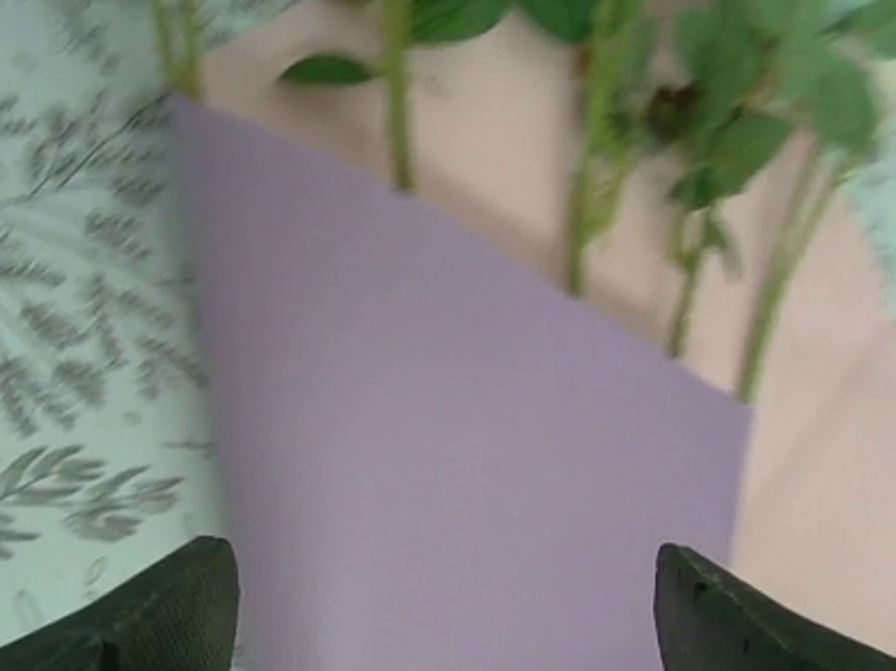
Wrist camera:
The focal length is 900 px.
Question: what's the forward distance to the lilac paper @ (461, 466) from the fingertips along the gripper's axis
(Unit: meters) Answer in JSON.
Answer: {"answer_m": 0.115}

